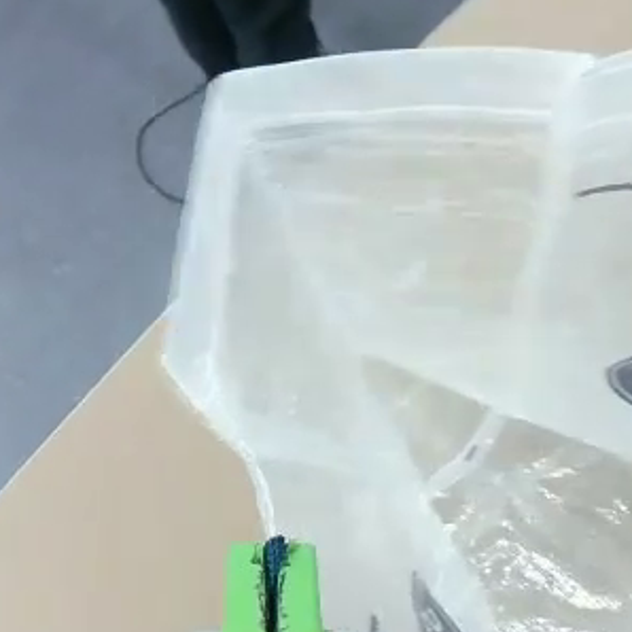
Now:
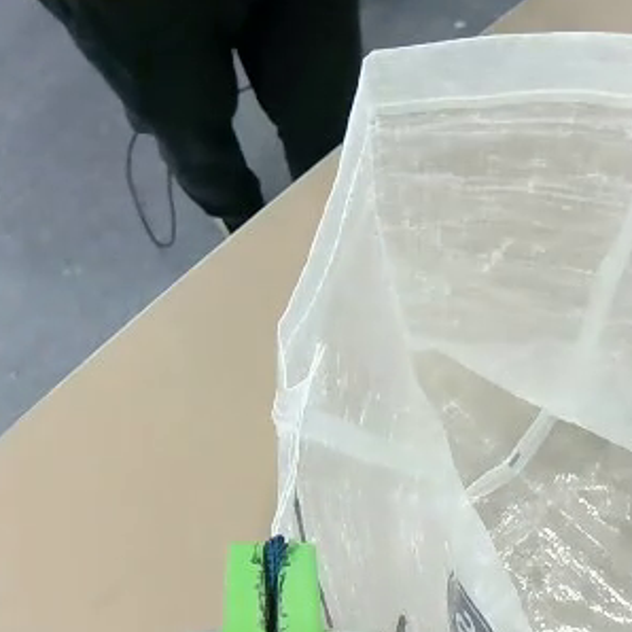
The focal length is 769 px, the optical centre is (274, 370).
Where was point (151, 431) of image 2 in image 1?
[113, 510]
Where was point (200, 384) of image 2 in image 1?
[153, 463]
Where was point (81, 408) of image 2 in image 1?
[48, 490]
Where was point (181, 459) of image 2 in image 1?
[142, 535]
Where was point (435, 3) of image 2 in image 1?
out of view
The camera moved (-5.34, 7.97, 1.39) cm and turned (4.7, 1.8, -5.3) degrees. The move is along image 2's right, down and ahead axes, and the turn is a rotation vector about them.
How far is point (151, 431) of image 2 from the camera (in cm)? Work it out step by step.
In image 1: (113, 510)
Lens distortion: small
Without the rotation = (113, 510) rotated by (-4.7, -1.8, 5.3) degrees = (69, 560)
Disparity in y = 560 − 431 = 129 px
Pixels from centre = 560 − 370 = 190 px
Depth = (focal length × move down − pixels from centre × move ahead) ÷ disparity = (769 × 7.97 − 190 × 1.39) ÷ 129 = (6128.93 − 264.1) ÷ 129 = 5864.83 ÷ 129 = 45.5 cm
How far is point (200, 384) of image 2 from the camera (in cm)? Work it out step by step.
In image 1: (153, 463)
Lens distortion: small
Without the rotation = (153, 463) rotated by (-4.7, -1.8, 5.3) degrees = (115, 515)
Disparity in y = 515 − 384 = 131 px
Pixels from centre = 515 − 370 = 145 px
Depth = (focal length × move down − pixels from centre × move ahead) ÷ disparity = (769 × 7.97 − 145 × 1.39) ÷ 131 = (6128.93 − 201.55) ÷ 131 = 5927.38 ÷ 131 = 45.2 cm
